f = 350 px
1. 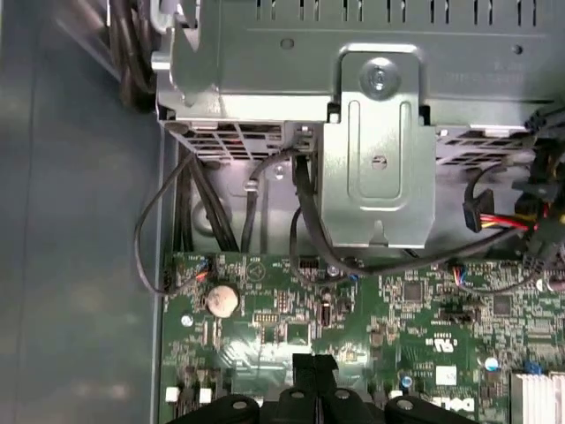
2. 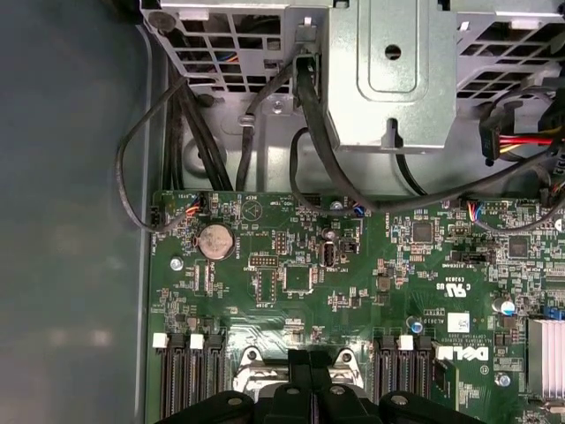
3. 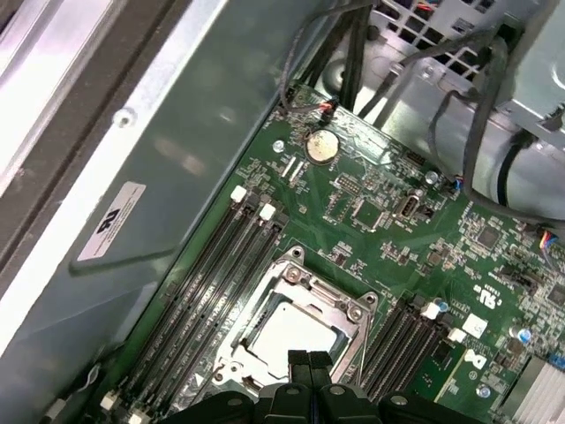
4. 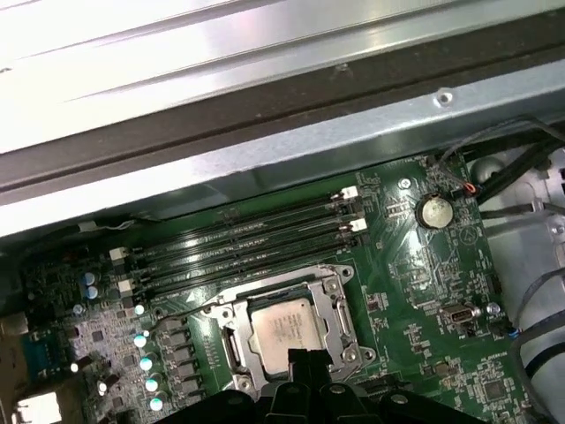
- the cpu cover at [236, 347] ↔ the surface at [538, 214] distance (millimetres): 229
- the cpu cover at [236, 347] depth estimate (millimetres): 223
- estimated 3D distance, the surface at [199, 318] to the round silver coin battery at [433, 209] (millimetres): 168
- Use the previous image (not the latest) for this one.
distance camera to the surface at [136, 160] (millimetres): 107
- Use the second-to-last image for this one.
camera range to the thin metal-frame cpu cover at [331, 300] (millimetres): 218
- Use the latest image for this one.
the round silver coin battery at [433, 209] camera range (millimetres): 225
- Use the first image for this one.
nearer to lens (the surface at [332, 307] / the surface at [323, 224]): surface at [323, 224]
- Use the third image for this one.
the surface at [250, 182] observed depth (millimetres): 226
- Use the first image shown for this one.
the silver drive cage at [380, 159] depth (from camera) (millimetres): 148
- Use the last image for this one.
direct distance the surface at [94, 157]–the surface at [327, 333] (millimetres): 181
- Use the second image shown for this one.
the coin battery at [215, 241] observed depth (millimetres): 202
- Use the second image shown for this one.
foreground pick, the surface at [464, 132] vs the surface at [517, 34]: surface at [517, 34]
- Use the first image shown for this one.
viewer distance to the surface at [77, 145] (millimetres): 136
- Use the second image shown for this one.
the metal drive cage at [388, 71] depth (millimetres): 128
